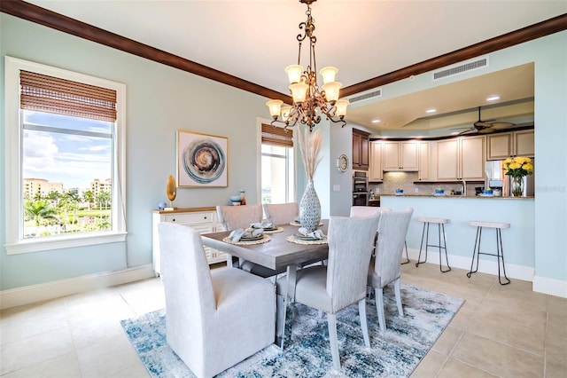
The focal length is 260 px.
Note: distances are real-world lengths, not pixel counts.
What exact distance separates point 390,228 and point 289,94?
3584 mm

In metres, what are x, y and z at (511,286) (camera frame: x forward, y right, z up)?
(3.07, 2.69, -1.14)

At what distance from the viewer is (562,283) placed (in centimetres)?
279

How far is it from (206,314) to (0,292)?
2496 mm

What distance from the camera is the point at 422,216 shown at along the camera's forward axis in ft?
13.9

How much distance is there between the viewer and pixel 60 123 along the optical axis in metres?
2.82

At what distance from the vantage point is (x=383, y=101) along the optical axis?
171 inches

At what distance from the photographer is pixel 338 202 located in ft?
17.4

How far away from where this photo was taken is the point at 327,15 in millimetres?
2666

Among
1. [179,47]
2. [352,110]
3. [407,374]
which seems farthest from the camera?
[352,110]

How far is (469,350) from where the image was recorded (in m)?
1.83

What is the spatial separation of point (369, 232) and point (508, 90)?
3.74 metres

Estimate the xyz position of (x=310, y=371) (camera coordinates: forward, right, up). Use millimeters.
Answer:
(1612, 167, -1127)

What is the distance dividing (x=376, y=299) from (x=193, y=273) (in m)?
1.42

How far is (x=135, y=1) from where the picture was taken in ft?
8.13

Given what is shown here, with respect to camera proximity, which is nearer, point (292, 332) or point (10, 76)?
point (292, 332)

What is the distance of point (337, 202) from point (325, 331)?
11.1 feet

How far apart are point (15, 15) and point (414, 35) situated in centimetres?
415

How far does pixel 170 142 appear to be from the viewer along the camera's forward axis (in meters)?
3.55

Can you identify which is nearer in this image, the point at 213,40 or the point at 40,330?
the point at 40,330

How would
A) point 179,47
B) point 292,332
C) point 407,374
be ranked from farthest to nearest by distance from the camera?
1. point 179,47
2. point 292,332
3. point 407,374

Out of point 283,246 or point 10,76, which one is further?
point 10,76

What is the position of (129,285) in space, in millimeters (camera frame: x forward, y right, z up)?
(3098, -1829, -1144)
